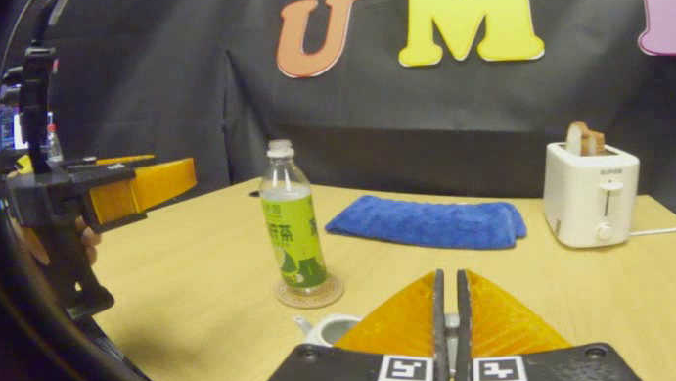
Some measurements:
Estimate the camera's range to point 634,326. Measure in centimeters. approximately 19.7 centimeters
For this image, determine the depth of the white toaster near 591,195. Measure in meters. approximately 0.356 meters
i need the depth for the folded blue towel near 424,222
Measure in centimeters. approximately 59.8 centimeters
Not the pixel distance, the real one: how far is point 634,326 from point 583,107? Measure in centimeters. approximately 52.5 centimeters
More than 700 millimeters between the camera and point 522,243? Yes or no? no
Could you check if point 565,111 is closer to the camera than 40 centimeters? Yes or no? no
